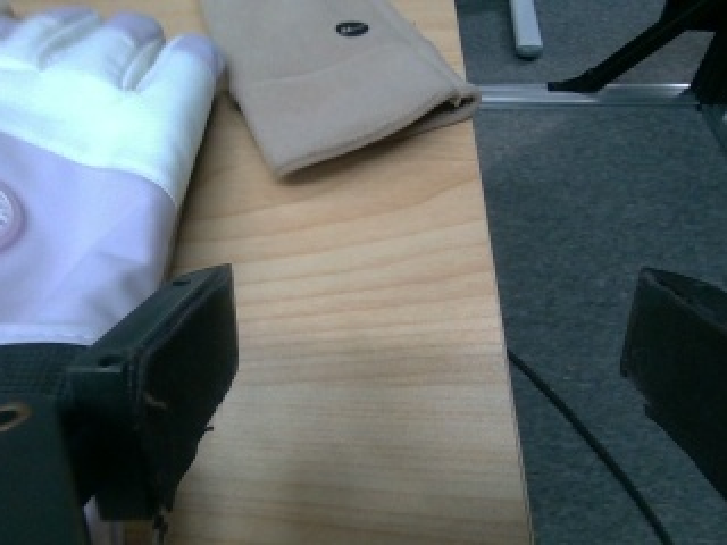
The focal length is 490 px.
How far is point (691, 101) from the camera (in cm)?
114.5
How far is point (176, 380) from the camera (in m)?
0.072
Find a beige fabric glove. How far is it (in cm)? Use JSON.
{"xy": [344, 82], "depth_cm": 19.0}
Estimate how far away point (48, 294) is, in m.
0.115
